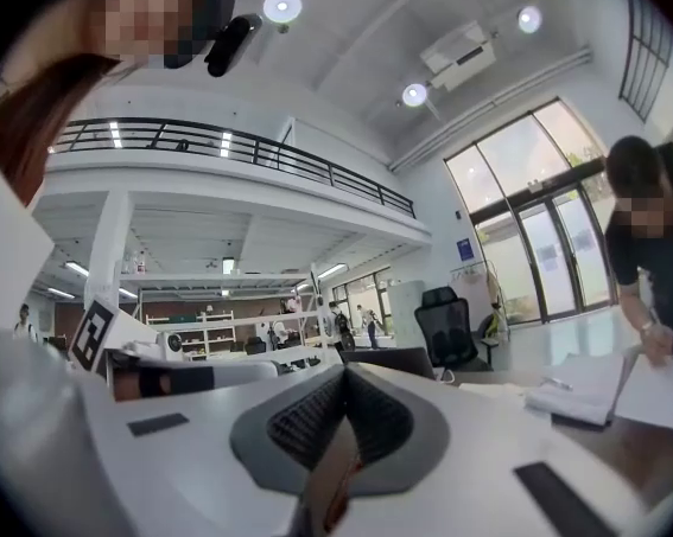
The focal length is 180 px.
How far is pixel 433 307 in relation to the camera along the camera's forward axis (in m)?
1.50

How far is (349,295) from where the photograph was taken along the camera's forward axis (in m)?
6.19

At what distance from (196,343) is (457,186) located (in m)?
8.44

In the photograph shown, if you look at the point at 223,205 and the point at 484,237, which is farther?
the point at 484,237

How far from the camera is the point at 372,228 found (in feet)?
8.98

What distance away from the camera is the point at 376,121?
12.782 feet

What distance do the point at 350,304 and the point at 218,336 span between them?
4.55 meters

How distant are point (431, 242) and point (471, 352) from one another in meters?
3.17

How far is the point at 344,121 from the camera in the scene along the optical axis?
3.53 meters

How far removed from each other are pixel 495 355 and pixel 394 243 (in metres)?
3.21

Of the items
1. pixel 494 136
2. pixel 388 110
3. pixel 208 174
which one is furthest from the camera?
pixel 388 110

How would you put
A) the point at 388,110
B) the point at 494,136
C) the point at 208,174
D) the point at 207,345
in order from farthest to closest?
the point at 207,345
the point at 388,110
the point at 494,136
the point at 208,174

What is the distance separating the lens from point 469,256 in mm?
3196

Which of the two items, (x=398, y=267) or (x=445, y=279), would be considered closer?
(x=445, y=279)

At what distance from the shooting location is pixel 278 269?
4743 mm

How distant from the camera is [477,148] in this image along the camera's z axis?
119.05 inches

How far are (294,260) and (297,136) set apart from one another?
2.65 metres

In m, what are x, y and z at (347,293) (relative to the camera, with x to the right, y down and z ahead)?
(0.369, 0.872, 6.180)

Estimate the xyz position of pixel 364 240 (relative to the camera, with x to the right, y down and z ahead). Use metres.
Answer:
(0.618, -0.624, 3.834)

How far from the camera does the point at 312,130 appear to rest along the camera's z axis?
304.5 centimetres

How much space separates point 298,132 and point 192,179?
7.475 ft

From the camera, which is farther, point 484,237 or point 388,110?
point 388,110

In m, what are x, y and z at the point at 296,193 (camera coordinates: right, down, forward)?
(-0.494, -0.903, 2.061)
